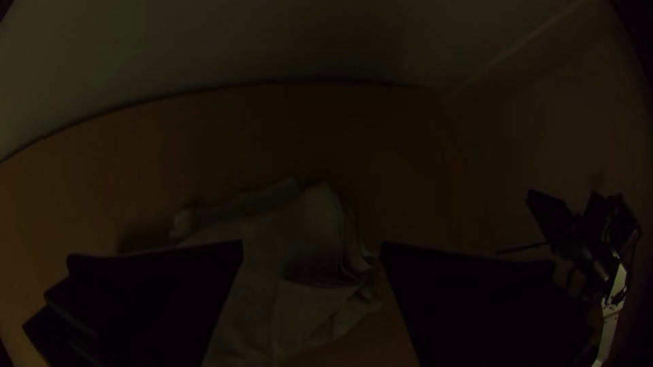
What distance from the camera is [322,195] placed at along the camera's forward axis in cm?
33.8

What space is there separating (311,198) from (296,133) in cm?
11.1

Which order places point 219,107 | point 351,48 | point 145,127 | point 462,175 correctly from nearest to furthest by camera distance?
point 145,127
point 219,107
point 351,48
point 462,175

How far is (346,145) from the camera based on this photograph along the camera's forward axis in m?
0.40

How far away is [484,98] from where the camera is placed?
2.164 ft

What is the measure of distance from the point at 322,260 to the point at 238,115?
24.7 cm

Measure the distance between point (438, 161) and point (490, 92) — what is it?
47.1 cm

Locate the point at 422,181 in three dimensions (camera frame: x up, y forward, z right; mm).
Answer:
(11, 456, 231)

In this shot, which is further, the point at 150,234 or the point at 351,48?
the point at 351,48

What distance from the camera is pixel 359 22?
320mm

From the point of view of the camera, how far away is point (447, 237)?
1.457 feet

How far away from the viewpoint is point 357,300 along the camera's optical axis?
0.31m

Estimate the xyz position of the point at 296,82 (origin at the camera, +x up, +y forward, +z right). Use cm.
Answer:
(21.0, 44.3, -3.0)

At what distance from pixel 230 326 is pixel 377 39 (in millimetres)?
528

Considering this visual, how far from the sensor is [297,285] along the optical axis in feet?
0.94

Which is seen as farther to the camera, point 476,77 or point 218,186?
point 476,77

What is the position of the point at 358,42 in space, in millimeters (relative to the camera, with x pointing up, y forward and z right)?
(270, 375, 88)

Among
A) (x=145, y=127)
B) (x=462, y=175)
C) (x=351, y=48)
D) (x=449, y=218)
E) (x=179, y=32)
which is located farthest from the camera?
(x=462, y=175)

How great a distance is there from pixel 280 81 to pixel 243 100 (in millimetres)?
110

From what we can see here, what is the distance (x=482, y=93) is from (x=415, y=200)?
624mm

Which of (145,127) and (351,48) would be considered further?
(351,48)

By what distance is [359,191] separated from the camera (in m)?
0.38

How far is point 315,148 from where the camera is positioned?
37.3 centimetres
